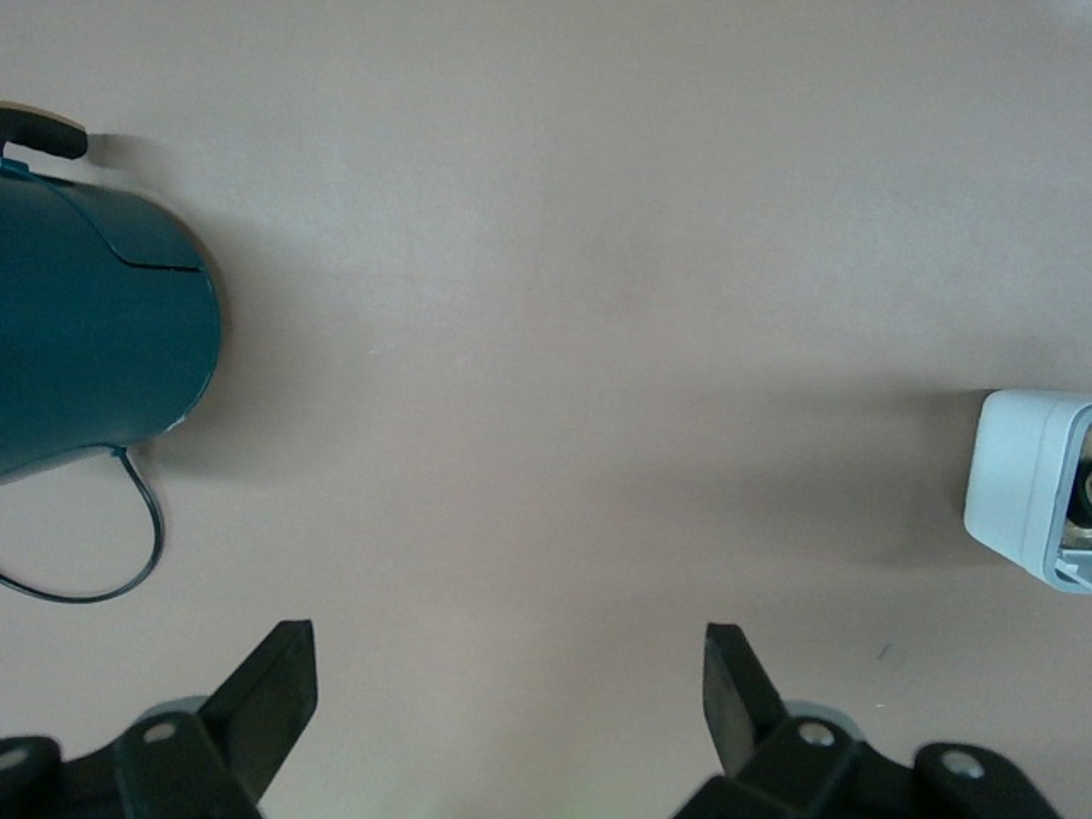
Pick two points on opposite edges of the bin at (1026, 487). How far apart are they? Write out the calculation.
Physical size ≈ 14.9 cm
Edge pixels: (1027, 391), (1027, 572)
Apparent size = 572 - 391 = 181 px
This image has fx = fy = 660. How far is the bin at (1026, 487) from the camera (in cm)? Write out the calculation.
Depth = focal length * physical size / apparent size = 660 * 14.9 / 181 = 54.3 cm
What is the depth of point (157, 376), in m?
0.508
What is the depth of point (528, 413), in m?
0.605
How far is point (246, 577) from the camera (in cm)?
63.6
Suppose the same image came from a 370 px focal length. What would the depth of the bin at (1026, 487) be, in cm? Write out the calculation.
Depth = focal length * physical size / apparent size = 370 * 14.9 / 181 = 30.5 cm
